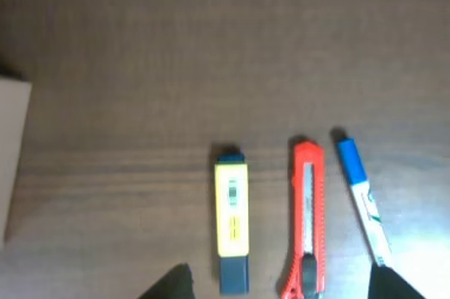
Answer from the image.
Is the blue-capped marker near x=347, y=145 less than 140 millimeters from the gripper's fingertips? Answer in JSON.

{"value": false}

